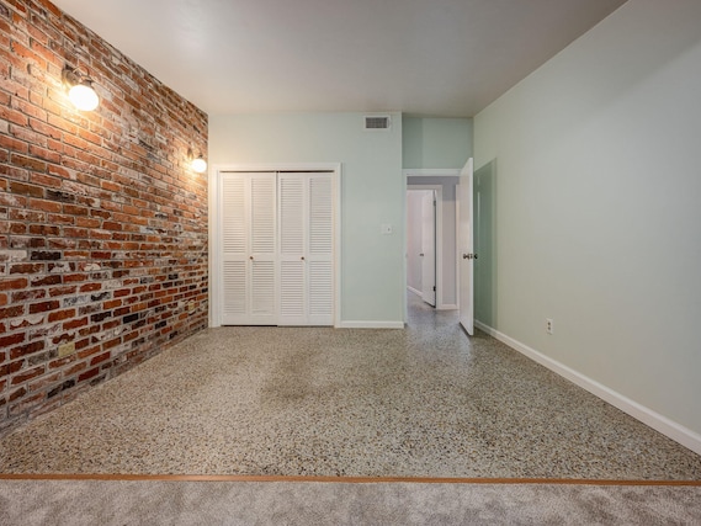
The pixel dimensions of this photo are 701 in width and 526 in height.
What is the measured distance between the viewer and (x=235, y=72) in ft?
8.79

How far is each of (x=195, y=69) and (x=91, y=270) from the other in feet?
6.03

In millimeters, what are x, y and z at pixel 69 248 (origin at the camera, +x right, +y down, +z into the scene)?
(-1735, -91, 1882)

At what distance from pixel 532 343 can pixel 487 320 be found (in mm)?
804

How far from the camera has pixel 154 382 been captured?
2142mm

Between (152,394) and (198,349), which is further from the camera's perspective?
(198,349)

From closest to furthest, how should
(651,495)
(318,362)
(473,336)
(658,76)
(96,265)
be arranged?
(651,495)
(658,76)
(96,265)
(318,362)
(473,336)

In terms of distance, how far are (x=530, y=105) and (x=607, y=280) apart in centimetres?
163

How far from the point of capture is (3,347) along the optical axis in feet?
4.93

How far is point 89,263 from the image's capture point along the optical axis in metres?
2.01

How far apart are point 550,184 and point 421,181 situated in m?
2.82

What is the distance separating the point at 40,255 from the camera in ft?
5.58

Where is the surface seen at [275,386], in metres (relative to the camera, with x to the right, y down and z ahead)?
(-0.51, 0.83, 2.12)

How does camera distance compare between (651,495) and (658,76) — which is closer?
(651,495)

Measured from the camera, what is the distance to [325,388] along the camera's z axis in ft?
6.86

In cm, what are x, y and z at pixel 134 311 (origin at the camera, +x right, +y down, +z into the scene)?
(-170, 38, 243)

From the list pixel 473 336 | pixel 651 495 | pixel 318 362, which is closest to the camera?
pixel 651 495

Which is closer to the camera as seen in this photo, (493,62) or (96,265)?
(96,265)

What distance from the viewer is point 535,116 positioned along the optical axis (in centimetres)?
271

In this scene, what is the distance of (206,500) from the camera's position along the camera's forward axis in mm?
1126

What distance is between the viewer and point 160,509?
1079mm

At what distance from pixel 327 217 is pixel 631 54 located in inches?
107

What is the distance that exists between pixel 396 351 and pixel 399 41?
8.09ft
